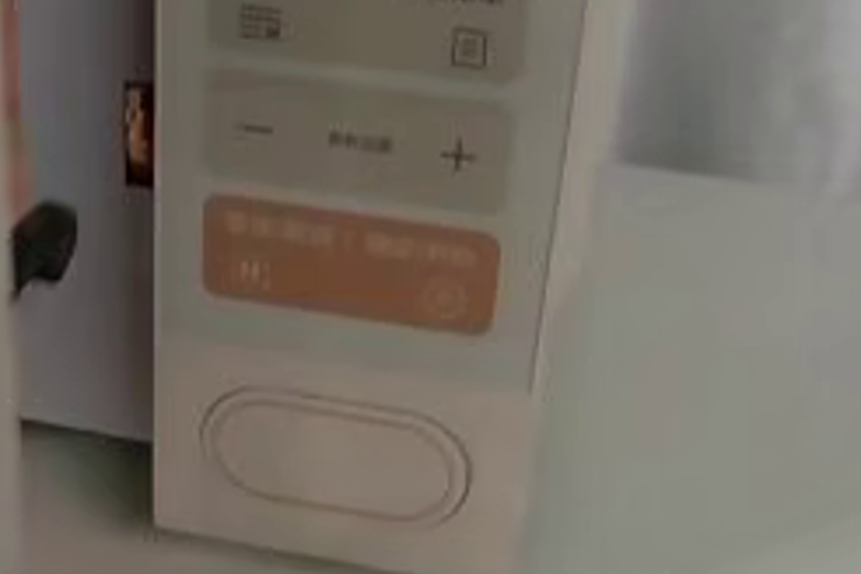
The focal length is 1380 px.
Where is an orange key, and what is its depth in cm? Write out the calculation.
Location: (355, 271)
Opposite edges: (203, 242), (497, 286)
Span in the image = √((497 − 203)² + (286 − 242)²) = 297 px
True span ≈ 5.9 cm
Distance = focal length × true span ÷ span in the image = 1380 × 5.9 ÷ 297 = 27.4 cm
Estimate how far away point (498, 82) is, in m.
0.25
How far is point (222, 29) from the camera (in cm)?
25.6
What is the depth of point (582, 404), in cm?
38.6
